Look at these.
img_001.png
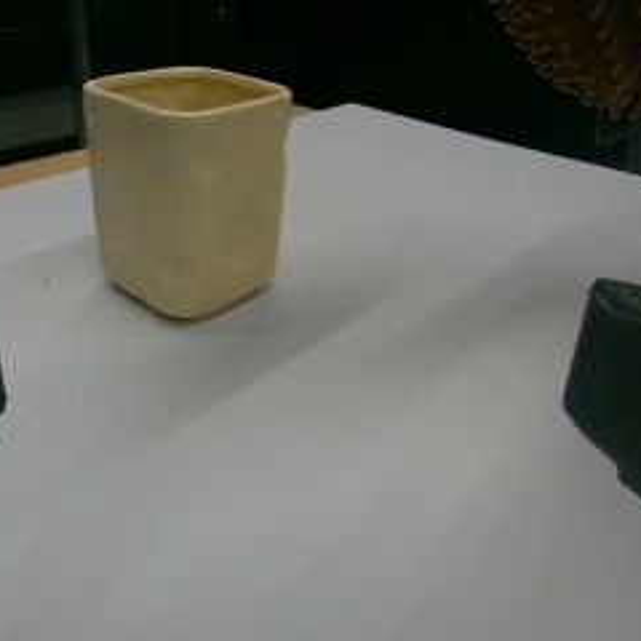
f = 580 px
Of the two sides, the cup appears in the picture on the left.
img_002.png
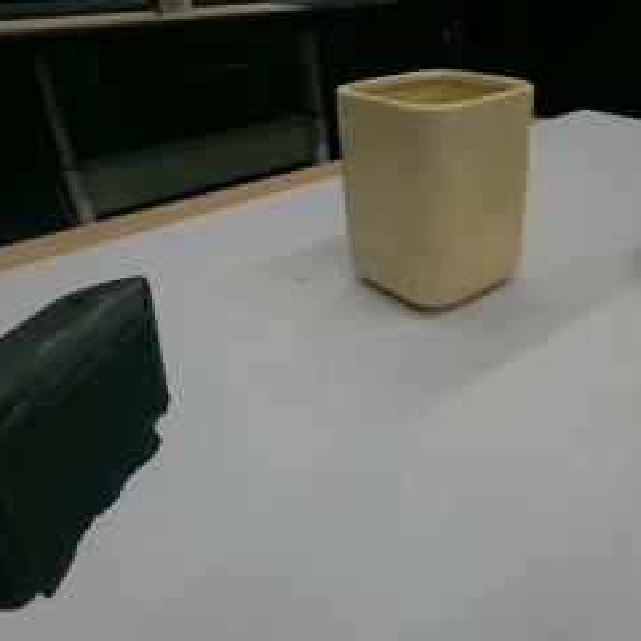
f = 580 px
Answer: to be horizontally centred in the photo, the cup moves left.
